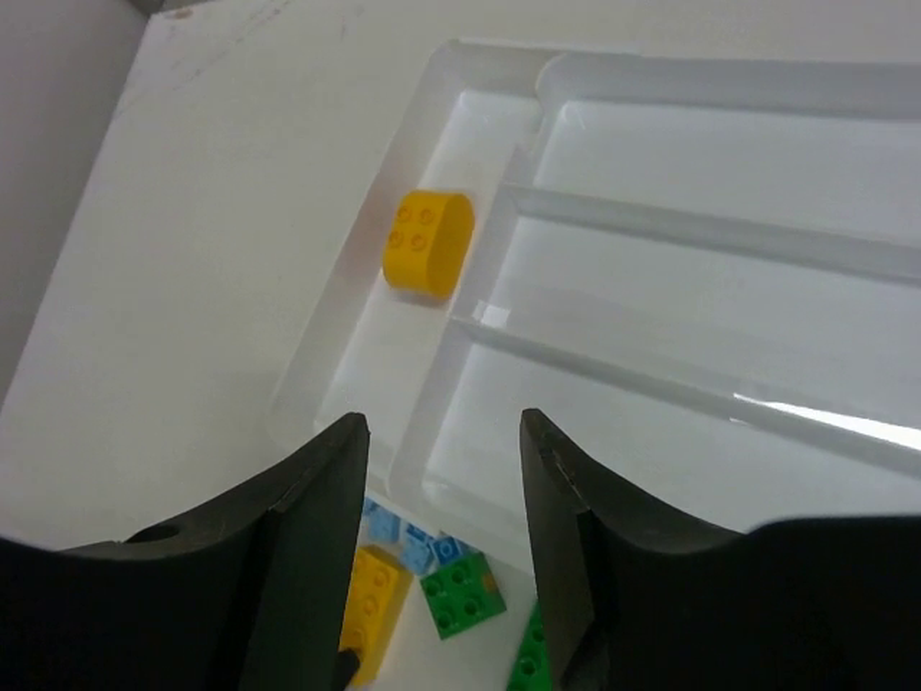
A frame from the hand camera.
When the white tray seen at (692, 277) is dragged toward the photo's centre, which side of it trails, right or left?
right

If the image is read out row by row starting from the top, is the yellow two-by-four brick seen at (379, 586) reached before the rounded yellow brick seen at (433, 222)?
no

Someone sees this photo directly on a screen. Which half, left or right, should they look at to find the part of the white tray seen at (692, 277)?
right

